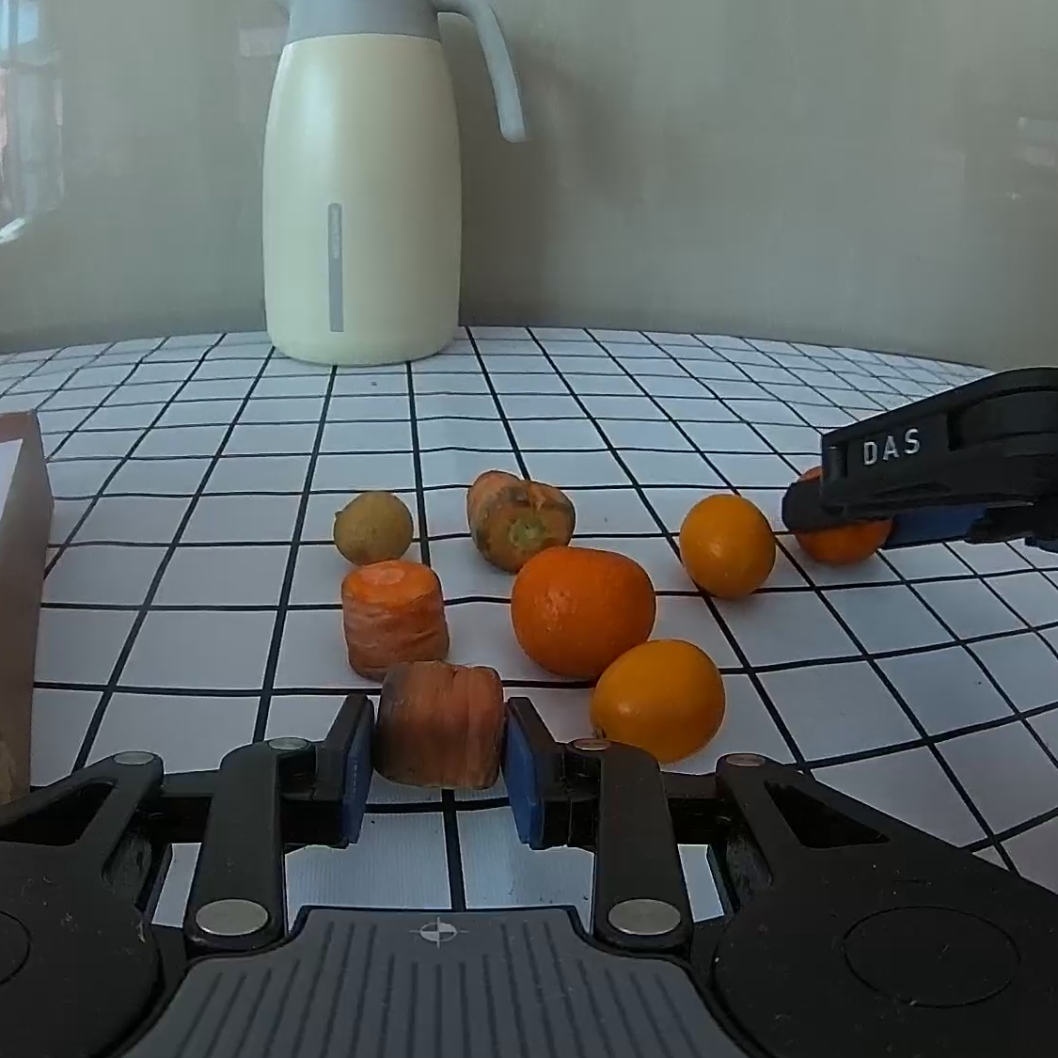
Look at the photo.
Q1. Horizontally, relative to the browned carrot chunk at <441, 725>, is the big mandarin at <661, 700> left or right in the picture?
A1. right

Q2. Suppose the fingers open to 6 cm. Is the orange fruit at <582, 607> too wide to slip between them? Reply YES or NO.
A2. NO

Q3. Depth check: is the cream thermos jug closer to or farther from the camera than the browned carrot chunk is? Answer closer or farther.
A3. farther

Q4. Destination is the cream thermos jug. Moving the big mandarin there: closer to the camera or farther from the camera?
A4. farther

Q5. Measured against the big mandarin, does the cream thermos jug sit left or right in the frame?
A5. left

Q6. In the wrist camera's frame, what's the left/right, up/down and forward/back translation from the browned carrot chunk at <441, 725> to the orange fruit at <582, 607>? (in cm)
A6. right: 3.7 cm, up: 1.8 cm, forward: 4.9 cm

Q7. in the photo, does the cream thermos jug have to go down or up to get to the orange fruit at <582, 607>?
A7. down

